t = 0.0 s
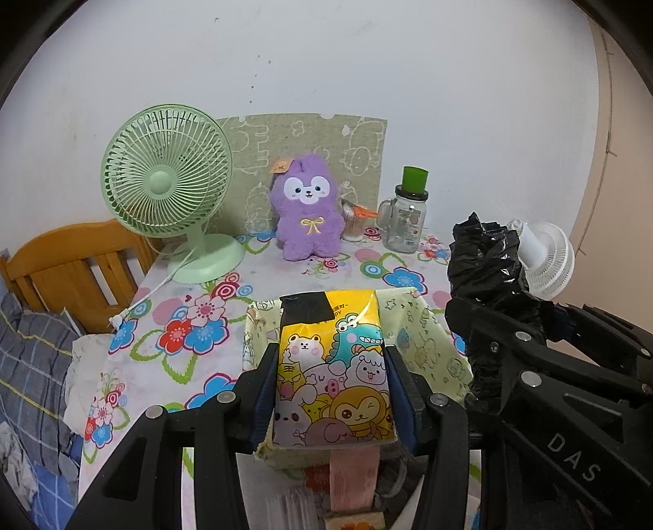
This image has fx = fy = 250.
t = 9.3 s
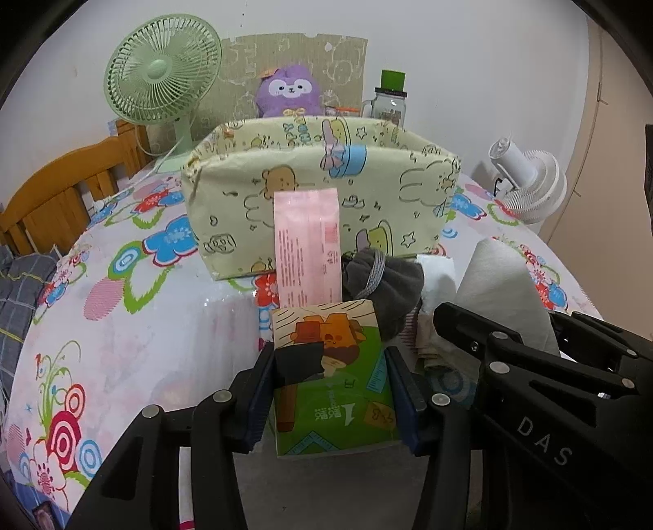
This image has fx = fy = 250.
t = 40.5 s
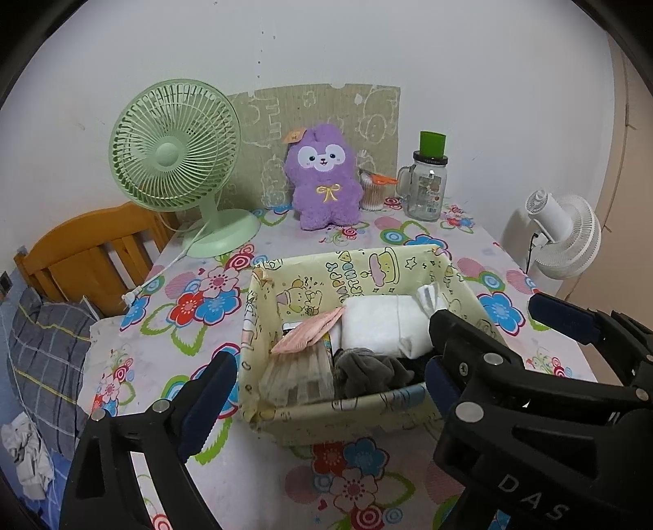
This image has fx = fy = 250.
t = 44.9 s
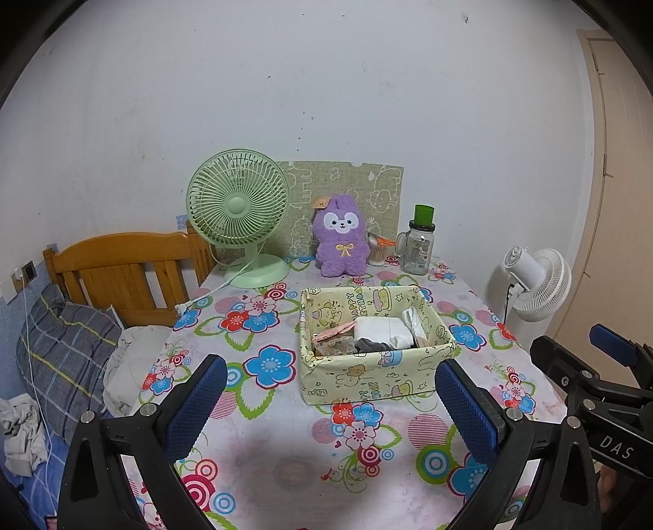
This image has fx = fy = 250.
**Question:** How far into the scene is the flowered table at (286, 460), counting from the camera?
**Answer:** The flowered table at (286, 460) is at a depth of 0.237m.

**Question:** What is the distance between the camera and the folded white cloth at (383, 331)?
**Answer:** The folded white cloth at (383, 331) lies at roughly 0.362m from the camera.

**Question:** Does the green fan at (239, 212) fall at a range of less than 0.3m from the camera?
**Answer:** No.

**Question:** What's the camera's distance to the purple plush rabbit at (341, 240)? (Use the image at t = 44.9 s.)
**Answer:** Relative to the camera, the purple plush rabbit at (341, 240) sits at a depth of 0.615m.

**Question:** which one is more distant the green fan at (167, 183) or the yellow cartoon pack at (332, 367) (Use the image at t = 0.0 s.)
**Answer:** Between the green fan at (167, 183) and the yellow cartoon pack at (332, 367), the greater distance from the camera belongs to the green fan.

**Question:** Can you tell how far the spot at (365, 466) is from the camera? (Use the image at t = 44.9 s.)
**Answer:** The spot at (365, 466) lies at roughly 0.233m from the camera.

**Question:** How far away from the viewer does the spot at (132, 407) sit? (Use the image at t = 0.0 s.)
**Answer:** The spot at (132, 407) has a depth from the camera of 0.221m.

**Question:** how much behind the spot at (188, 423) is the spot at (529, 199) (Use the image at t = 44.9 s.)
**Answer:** The depth offset of the spot at (529, 199) relative to the spot at (188, 423) is 0.634m.

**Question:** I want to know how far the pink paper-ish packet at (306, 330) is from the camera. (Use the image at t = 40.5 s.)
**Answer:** The estimated depth of the pink paper-ish packet at (306, 330) from the camera is 0.206m.

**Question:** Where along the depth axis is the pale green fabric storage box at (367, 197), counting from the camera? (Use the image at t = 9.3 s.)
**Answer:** The photo places the pale green fabric storage box at (367, 197) at a depth of 0.157m.

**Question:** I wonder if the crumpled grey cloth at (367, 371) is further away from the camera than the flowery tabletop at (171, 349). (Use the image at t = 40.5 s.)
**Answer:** No.

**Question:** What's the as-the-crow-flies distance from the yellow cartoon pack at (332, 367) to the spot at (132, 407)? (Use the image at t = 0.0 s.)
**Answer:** Going straight from the yellow cartoon pack at (332, 367) to the spot at (132, 407) covers 0.309m.

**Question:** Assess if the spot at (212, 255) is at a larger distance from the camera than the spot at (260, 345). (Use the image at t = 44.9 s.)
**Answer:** Yes.

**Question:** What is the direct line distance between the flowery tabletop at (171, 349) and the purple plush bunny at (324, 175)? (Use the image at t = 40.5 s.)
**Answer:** The Euclidean distance from the flowery tabletop at (171, 349) to the purple plush bunny at (324, 175) measures 0.379m.

